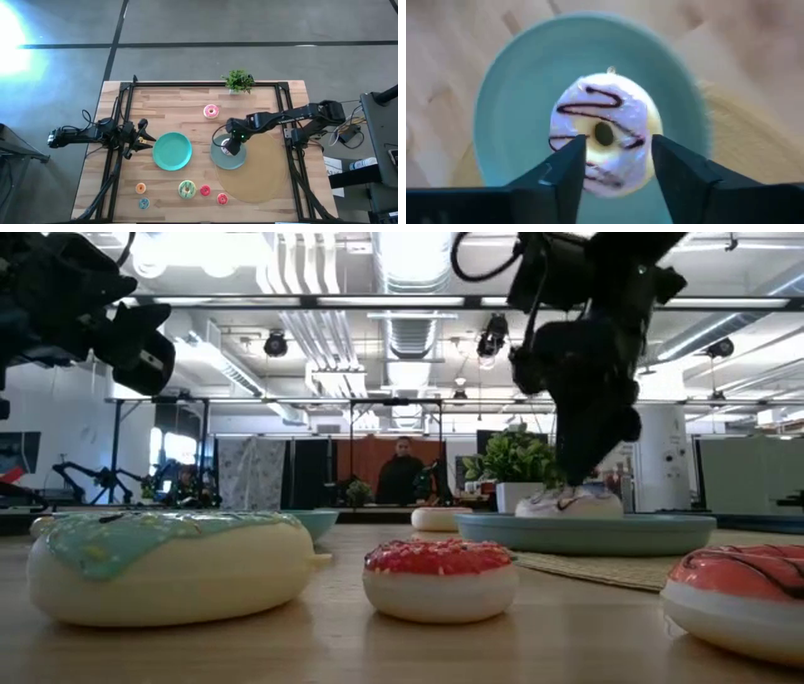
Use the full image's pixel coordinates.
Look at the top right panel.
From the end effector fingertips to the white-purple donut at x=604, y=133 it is 1.7 cm.
